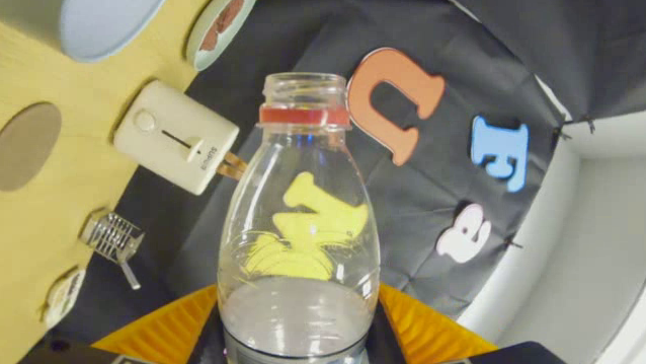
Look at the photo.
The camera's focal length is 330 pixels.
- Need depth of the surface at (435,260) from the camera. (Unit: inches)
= 44.7
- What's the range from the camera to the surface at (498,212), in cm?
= 120.6
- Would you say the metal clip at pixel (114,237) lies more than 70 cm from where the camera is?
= no
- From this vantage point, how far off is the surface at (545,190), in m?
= 1.407
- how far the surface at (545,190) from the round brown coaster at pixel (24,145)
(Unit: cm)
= 184.6
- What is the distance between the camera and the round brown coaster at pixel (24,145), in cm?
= 22.4
